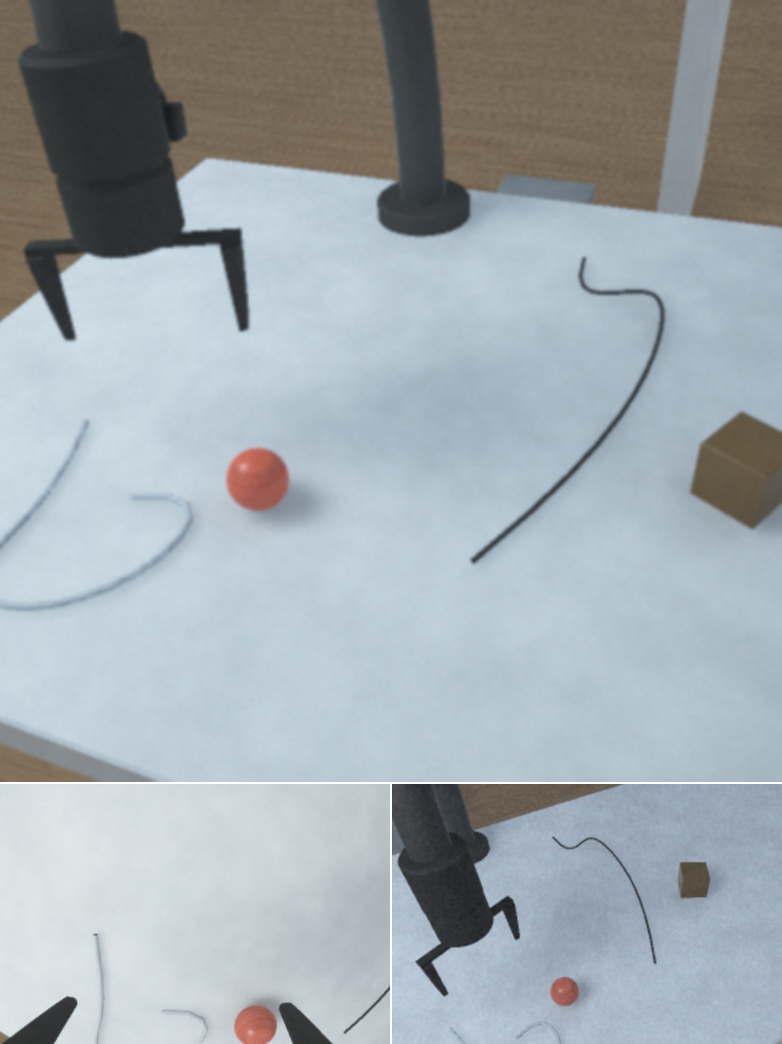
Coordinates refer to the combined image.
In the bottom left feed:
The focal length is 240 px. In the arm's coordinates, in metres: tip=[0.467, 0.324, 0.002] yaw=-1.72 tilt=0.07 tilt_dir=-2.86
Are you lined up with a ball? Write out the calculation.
Ball: pixel (255, 1026)
Spot straight below the gripper: (180, 945)
Error right in the image ≈ 0.062 m
Error up in the image ≈ -0.060 m
Image right, in the arm's axes = (cos(yaw), sin(yaw)) = (cos(-1.72), sin(-1.72)) = (-0.149, -0.989)
Image up, in the arm's axes = (-sin(yaw), cos(yaw)) = (0.989, -0.149)
Move = error right × image right + error up × image up = 0.062 × (-0.149, -0.989) + (-0.060) × (0.989, -0.149) = (-0.069, -0.052) m
Target = tip + move = (0.467, 0.324) + (-0.069, -0.052) = (0.398, 0.272) m
Length of the move = √((-0.069)² + (-0.052)²) = 0.086 m
Lined up (within 0.02 m)? 0.086 ≥ 0.02, so no
